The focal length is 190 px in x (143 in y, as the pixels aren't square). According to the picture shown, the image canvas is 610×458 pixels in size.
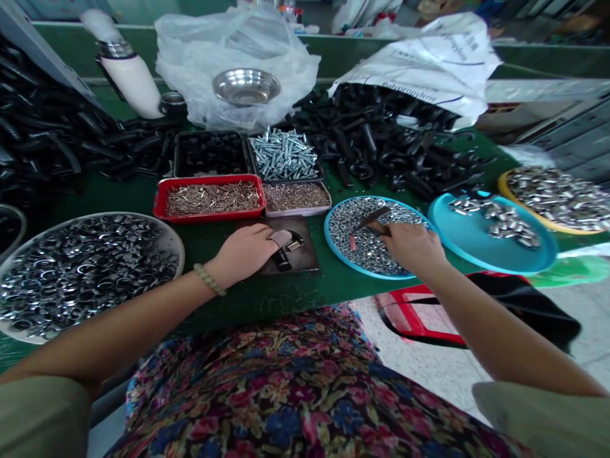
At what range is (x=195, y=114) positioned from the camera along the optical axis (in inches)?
18.79

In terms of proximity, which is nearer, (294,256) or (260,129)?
(294,256)

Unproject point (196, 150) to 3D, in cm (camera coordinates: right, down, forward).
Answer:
(-26.3, -25.4, 43.2)

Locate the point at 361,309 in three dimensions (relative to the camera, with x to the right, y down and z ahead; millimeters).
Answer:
(310, 602, 1176)

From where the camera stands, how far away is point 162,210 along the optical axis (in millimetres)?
327

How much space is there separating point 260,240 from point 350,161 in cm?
40.2

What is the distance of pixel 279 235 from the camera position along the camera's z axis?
0.30m

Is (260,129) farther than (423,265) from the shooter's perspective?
Yes

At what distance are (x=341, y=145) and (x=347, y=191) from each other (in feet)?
0.54

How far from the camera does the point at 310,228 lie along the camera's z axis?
0.44m

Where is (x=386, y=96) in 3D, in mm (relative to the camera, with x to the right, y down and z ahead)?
(267, -585, 664)

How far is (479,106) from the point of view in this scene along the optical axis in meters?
0.64

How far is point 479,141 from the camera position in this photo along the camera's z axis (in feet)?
2.48

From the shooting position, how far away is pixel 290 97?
1.807 ft

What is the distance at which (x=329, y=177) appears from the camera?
529 mm

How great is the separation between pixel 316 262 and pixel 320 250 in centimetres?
4.4

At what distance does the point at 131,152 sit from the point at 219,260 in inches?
16.99

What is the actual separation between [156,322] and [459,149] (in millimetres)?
1011

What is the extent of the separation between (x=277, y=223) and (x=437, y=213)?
41.8 cm

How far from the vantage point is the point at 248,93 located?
0.57 metres
